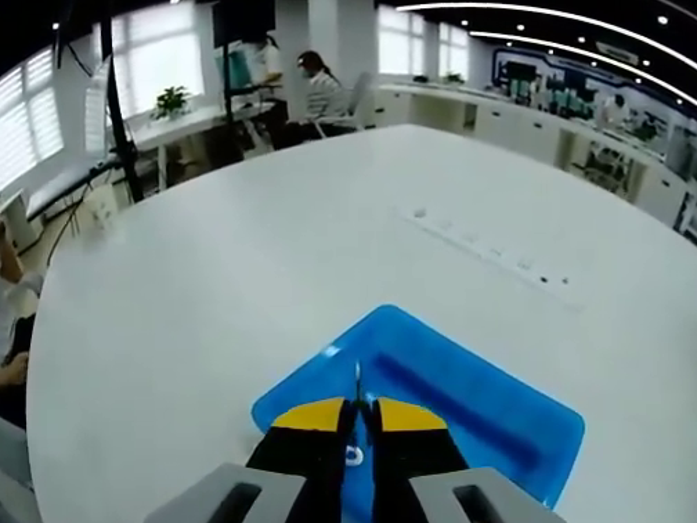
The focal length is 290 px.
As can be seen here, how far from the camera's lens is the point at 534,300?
26.8 cm

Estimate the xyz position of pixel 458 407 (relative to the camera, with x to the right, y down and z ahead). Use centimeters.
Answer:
(7.8, 10.6, 18.2)

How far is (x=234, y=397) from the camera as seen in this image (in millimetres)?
199

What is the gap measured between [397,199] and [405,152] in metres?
0.276

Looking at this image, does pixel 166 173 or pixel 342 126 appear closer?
pixel 166 173

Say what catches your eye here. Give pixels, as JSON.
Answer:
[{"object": "tweezers", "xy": [357, 381]}]

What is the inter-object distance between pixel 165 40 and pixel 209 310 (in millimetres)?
4242

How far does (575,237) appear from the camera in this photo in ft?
1.198

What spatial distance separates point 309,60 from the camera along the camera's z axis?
172.7 centimetres

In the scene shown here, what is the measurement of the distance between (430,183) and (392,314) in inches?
15.16

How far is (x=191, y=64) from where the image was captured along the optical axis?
9.269 feet

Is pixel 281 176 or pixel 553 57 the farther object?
pixel 553 57

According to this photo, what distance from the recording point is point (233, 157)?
2118 mm

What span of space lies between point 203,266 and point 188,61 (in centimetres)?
409.9

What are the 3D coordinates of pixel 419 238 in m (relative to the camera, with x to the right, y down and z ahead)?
(0.091, -0.029, 0.368)

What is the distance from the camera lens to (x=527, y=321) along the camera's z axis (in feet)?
0.810

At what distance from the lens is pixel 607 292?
264mm

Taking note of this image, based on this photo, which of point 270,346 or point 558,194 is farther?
point 558,194
